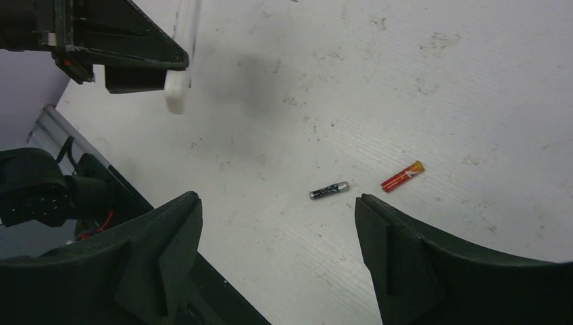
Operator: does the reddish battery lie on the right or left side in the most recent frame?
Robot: right
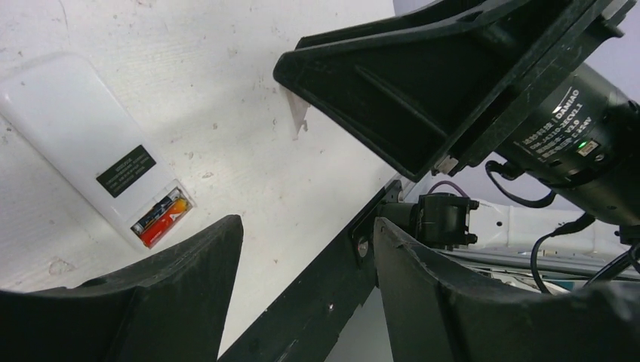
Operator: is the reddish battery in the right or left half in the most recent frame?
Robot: left
